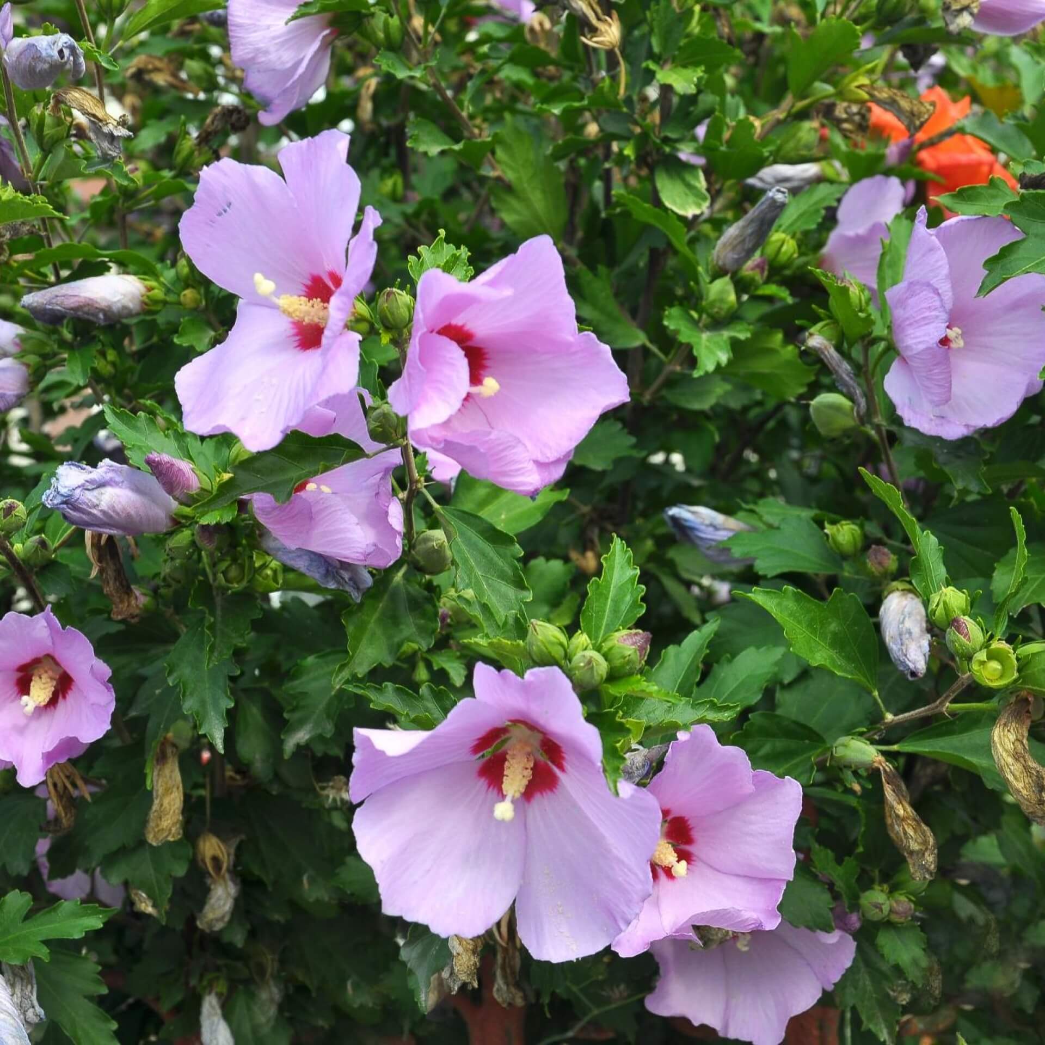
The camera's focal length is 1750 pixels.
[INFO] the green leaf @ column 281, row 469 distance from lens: 473 millimetres
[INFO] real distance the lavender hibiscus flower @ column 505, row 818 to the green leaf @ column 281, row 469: 111 millimetres
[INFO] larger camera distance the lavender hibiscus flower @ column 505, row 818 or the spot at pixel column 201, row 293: The spot at pixel column 201, row 293
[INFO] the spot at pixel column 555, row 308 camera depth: 452 millimetres
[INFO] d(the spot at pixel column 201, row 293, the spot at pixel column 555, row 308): 190 millimetres
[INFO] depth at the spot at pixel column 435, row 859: 467 millimetres
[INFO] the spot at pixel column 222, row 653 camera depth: 504 millimetres
